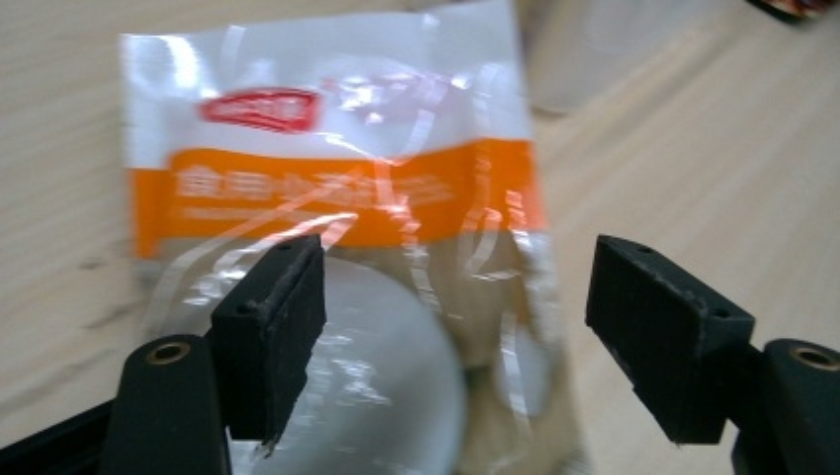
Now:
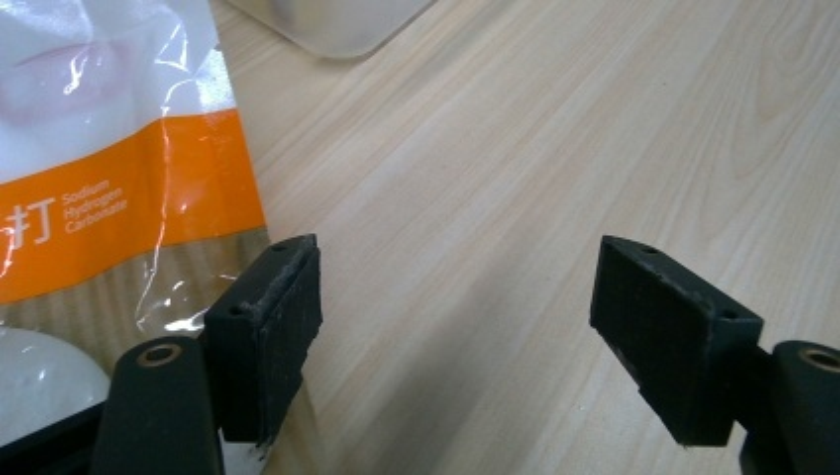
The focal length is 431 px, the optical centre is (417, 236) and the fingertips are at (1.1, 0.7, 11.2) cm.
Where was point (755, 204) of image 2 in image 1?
out of view
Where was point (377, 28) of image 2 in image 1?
[573, 91]
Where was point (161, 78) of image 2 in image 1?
[484, 110]
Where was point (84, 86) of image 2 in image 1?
[419, 106]
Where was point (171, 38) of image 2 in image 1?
[490, 82]
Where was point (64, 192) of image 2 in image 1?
[398, 178]
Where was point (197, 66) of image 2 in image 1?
[508, 106]
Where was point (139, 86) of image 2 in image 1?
[466, 113]
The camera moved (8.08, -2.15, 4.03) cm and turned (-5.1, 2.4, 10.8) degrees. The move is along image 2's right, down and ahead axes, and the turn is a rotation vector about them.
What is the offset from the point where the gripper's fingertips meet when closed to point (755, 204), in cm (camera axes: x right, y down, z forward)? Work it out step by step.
Same point in image 1: out of view, so can't triangulate
Depth ≈ 17.7 cm
Right of the camera ≈ 14.1 cm
Down from the camera ≈ -1.3 cm
Offset = (right, down, depth) - fingertips = (14.1, -1.3, 17.7) - (1.1, 0.7, 11.2) = (13.0, -2.0, 6.5) cm
If I closed now, would that point be between the fingertips? no
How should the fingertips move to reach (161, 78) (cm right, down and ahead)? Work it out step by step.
Same point in image 1: (484, 110)
Lens distortion: small
With the camera's turn undone = (484, 110) rotated by (5.1, -2.4, -10.8) degrees = (438, 59)
Shift in x = 438 - 161 = 277 px
Pixels from centre = 438 - 417 = 21 px
Depth = (focal length * move right - pixels from centre * move ahead) / shift = (431 * 8.08 - 21 * 4.03) / 277 = (3482.48 - 84.63) / 277 = 3397.85 / 277 = 12.3 cm
Right of the camera = (x - centre x) * depth / focal length = (161 - 417) * 12.3 / 431 = -7.3 cm
Down from the camera = (y - centre y) * depth / focal length = (78 - 236) * 12.3 / 431 = -4.5 cm
Offset = (right, down, depth) - fingertips = (-7.3, -4.5, 12.3) - (1.1, 0.7, 11.2) = (-8.4, -5.2, 1.1) cm
If I closed now, would that point be between the fingertips? no
